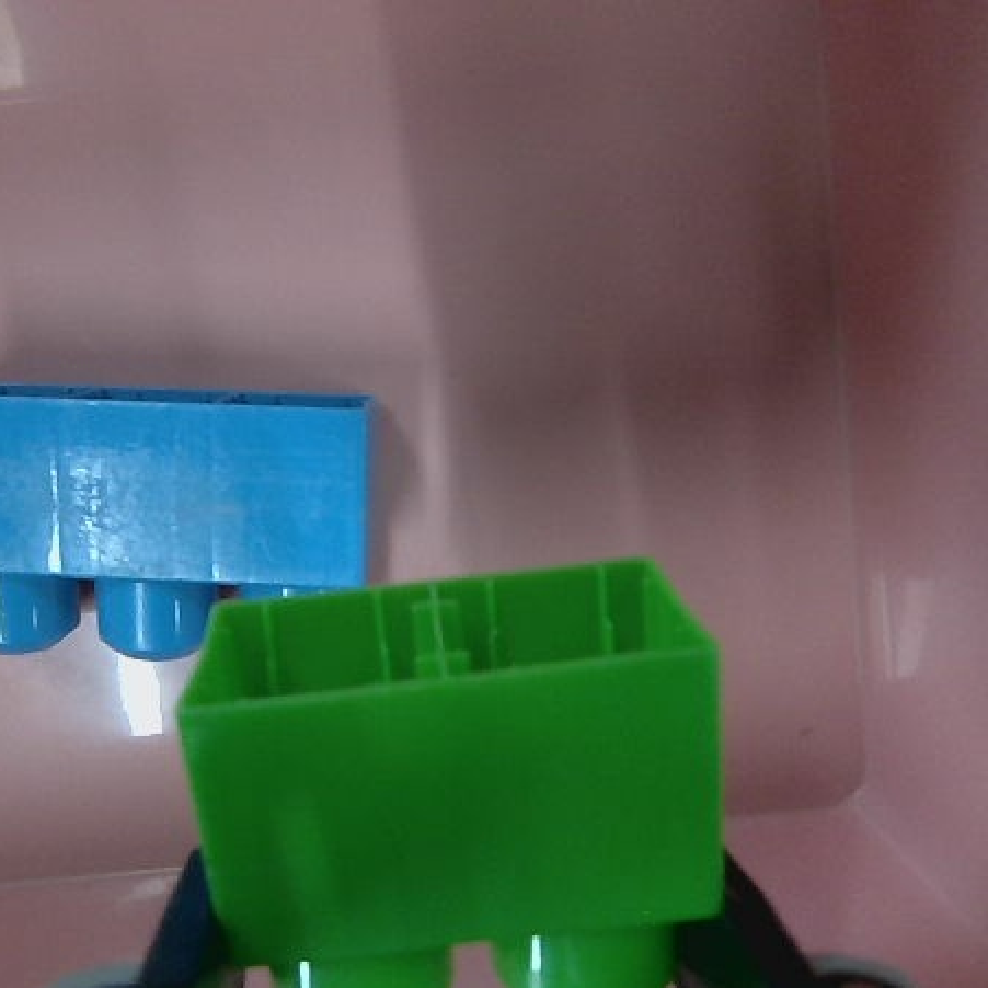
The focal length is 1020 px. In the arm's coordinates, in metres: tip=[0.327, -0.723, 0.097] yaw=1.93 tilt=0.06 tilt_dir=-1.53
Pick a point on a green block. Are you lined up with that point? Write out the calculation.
Green block: pixel (434, 765)
Where the gripper would land: (454, 892)
Offset right in the image ≈ -0.002 m
Offset up in the image ≈ 0.034 m
Image right, in the arm's axes = (cos(yaw), sin(yaw)) = (cos(1.93), sin(1.93)) = (-0.352, 0.936)
Image up, in the arm's axes = (-sin(yaw), cos(yaw)) = (-0.936, -0.352)
Move = offset right * image right + offset up * image up = -0.002 * (-0.352, 0.936) + 0.034 * (-0.936, -0.352) = (-0.031, -0.014) m
Target = tip + move = (0.327, -0.723) + (-0.031, -0.014) = (0.296, -0.737) m
Length of the move = sqrt((-0.031)^2 + (-0.014)^2) = 0.034 m
Lined up (within 0.02 m)? 0.034 >= 0.02, so no
